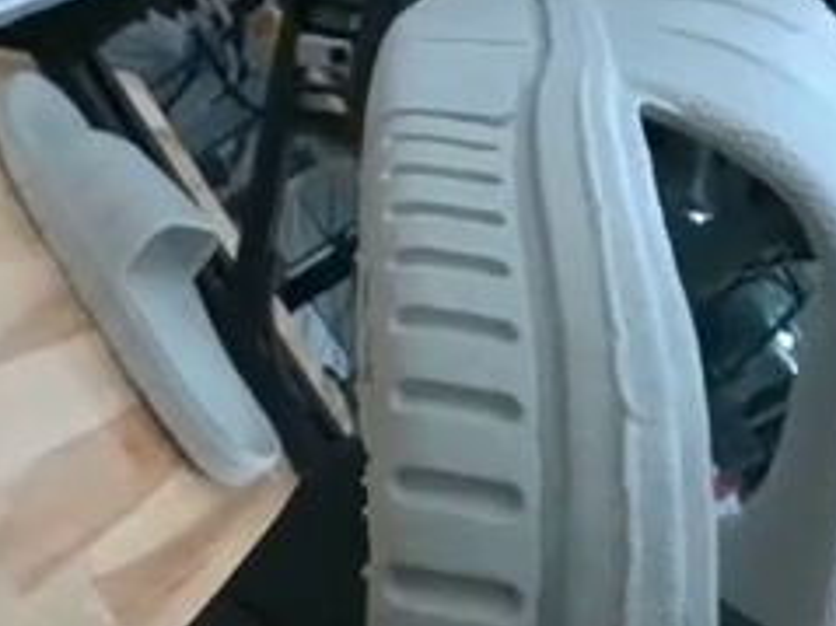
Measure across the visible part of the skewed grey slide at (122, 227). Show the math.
True span: about 26.0 cm
Opposite edges: (25, 74), (275, 466)
Apparent span = sqrt((275 - 25)^2 + (466 - 74)^2) = 465 px
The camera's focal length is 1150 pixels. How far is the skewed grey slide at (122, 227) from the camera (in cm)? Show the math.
Depth = focal length * true span / apparent span = 1150 * 26.0 / 465 = 64.3 cm
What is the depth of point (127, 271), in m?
0.607
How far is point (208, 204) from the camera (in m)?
0.862
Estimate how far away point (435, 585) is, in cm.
6.6
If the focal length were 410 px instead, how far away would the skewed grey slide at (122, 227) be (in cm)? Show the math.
Depth = focal length * true span / apparent span = 410 * 26.0 / 465 = 22.9 cm
